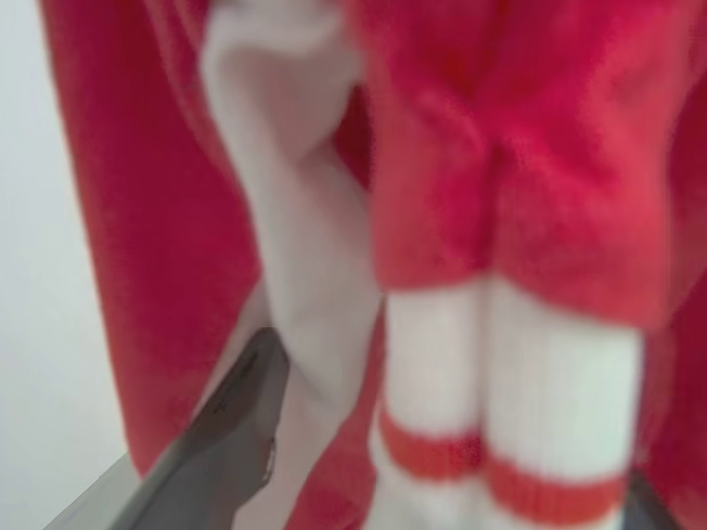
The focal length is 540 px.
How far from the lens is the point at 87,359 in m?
0.693

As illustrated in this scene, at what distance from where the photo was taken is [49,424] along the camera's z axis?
2.145ft

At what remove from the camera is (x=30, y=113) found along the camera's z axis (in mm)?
622

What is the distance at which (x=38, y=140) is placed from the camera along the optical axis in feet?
2.073

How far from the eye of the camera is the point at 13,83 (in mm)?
603

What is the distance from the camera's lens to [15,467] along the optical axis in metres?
0.619

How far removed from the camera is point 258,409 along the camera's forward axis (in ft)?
0.285

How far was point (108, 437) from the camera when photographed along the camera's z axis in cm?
72.1
